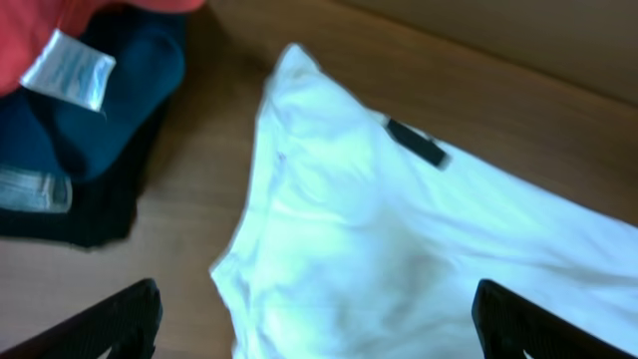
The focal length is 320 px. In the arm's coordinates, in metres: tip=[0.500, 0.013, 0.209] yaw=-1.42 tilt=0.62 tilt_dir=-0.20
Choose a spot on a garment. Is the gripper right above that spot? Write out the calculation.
Garment: pixel (63, 140)
Going straight down, the gripper lands at: (261, 242)
Gap right in the picture: about -0.132 m
Gap up in the picture: about 0.070 m
Picture right, in the arm's axes = (cos(yaw), sin(yaw)) = (cos(-1.42), sin(-1.42)) = (0.150, -0.989)
Picture up, in the arm's axes = (-sin(yaw), cos(yaw)) = (0.989, 0.150)
Move = gap right * picture right + gap up * picture up = -0.132 * (0.150, -0.989) + 0.070 * (0.989, 0.150) = (0.049, 0.141) m
Target = tip + move = (0.500, 0.013) + (0.049, 0.141) = (0.549, 0.154) m
Distance to move = sqrt(0.049^2 + 0.141^2) = 0.149 m
Lined up (within 0.02 m)? 0.149 >= 0.02, so no
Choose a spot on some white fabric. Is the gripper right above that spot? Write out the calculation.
White fabric: pixel (375, 233)
Going straight down, the gripper lands at: (261, 242)
Gap right in the picture: about 0.119 m
Gap up in the picture: about 0.008 m
Picture right, in the arm's axes = (cos(yaw), sin(yaw)) = (cos(-1.42), sin(-1.42)) = (0.150, -0.989)
Picture up, in the arm's axes = (-sin(yaw), cos(yaw)) = (0.989, 0.150)
Move = gap right * picture right + gap up * picture up = 0.119 * (0.150, -0.989) + 0.008 * (0.989, 0.150) = (0.026, -0.116) m
Target = tip + move = (0.500, 0.013) + (0.026, -0.116) = (0.526, -0.103) m
Distance to move = sqrt(0.026^2 + (-0.116)^2) = 0.119 m
Lined up (within 0.02 m)? 0.119 >= 0.02, so no
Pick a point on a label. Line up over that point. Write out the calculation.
Label: pixel (67, 74)
Going straight down, the gripper lands at: (261, 242)
Gap right in the picture: about -0.120 m
Gap up in the picture: about 0.101 m
Picture right, in the arm's axes = (cos(yaw), sin(yaw)) = (cos(-1.42), sin(-1.42)) = (0.150, -0.989)
Picture up, in the arm's axes = (-sin(yaw), cos(yaw)) = (0.989, 0.150)
Move = gap right * picture right + gap up * picture up = -0.120 * (0.150, -0.989) + 0.101 * (0.989, 0.150) = (0.082, 0.134) m
Target = tip + move = (0.500, 0.013) + (0.082, 0.134) = (0.582, 0.147) m
Distance to move = sqrt(0.082^2 + 0.134^2) = 0.157 m
Lined up before the move (within 0.02 m)? 0.157 >= 0.02, so no
